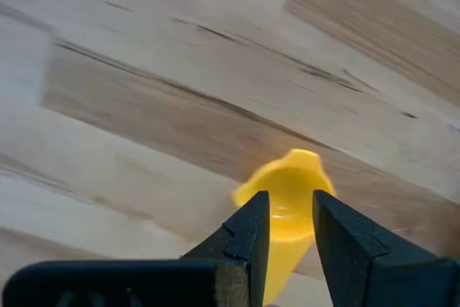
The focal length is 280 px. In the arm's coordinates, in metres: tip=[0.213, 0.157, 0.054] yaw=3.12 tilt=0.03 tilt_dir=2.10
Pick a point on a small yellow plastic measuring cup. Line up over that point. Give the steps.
Small yellow plastic measuring cup: pixel (291, 176)
Spot straight below the gripper: (283, 141)
Gap right in the image ≈ 0.004 m
Gap up in the image ≈ -0.014 m
Image right, in the arm's axes = (cos(yaw), sin(yaw)) = (cos(3.12), sin(3.12)) = (-1.000, 0.022)
Image up, in the arm's axes = (-sin(yaw), cos(yaw)) = (-0.022, -1.000)
Move = gap right * image right + gap up * image up = 0.004 * (-1.000, 0.022) + (-0.014) * (-0.022, -1.000) = (-0.004, 0.014) m
Goal = tip + move = (0.213, 0.157) + (-0.004, 0.014) = (0.209, 0.171) m
Length of the move = sqrt((-0.004)^2 + 0.014^2) = 0.015 m
Already lined up (within 0.02 m)? 0.015 < 0.02, so yes
